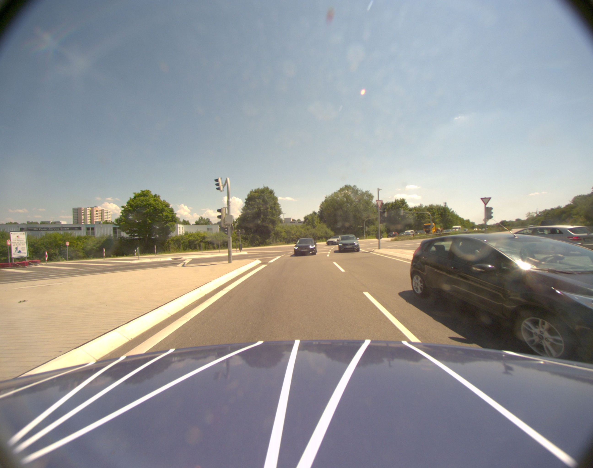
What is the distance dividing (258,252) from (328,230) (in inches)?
1215

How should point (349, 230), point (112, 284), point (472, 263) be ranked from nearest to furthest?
point (472, 263) < point (112, 284) < point (349, 230)

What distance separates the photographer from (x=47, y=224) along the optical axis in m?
55.6

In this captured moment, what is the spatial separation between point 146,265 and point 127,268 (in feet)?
5.96

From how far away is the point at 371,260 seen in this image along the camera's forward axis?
40.4 feet

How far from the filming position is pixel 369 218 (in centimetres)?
5606

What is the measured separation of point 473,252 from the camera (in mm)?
4584

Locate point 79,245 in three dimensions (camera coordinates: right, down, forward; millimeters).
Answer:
(-35522, 1457, 33926)

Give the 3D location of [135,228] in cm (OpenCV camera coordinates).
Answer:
(-2951, -140, 3784)

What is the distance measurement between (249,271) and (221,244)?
112ft

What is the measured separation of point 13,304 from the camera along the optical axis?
6084mm

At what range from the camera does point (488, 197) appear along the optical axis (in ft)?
62.3

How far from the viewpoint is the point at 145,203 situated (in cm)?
3476

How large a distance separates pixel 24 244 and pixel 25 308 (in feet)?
89.6

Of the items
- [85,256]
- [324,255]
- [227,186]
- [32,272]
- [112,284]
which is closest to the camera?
[112,284]

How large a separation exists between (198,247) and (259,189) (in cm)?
1864

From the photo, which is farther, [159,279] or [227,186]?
[227,186]

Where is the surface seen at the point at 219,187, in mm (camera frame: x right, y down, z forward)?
(-6362, -3998, 17012)

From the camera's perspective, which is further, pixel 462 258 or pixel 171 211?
pixel 171 211

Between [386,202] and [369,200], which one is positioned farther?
[386,202]

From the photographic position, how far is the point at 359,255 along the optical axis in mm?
15482

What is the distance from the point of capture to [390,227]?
226ft

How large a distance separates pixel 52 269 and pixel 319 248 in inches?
1045
